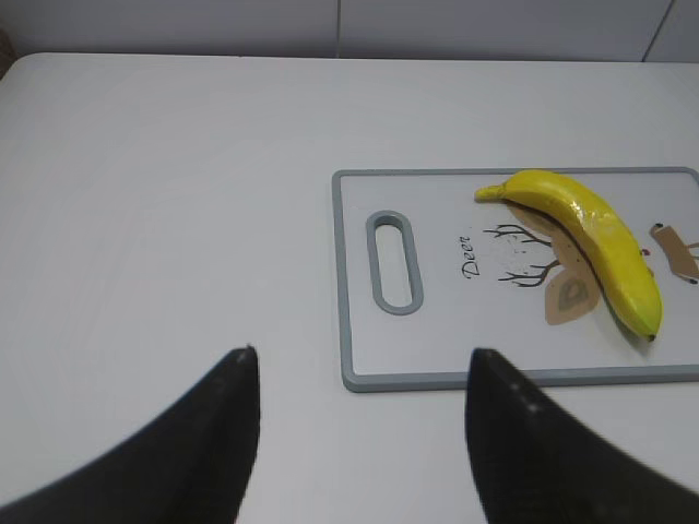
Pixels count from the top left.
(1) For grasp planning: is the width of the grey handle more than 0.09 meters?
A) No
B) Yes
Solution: A
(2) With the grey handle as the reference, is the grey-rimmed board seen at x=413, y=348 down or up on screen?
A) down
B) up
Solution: A
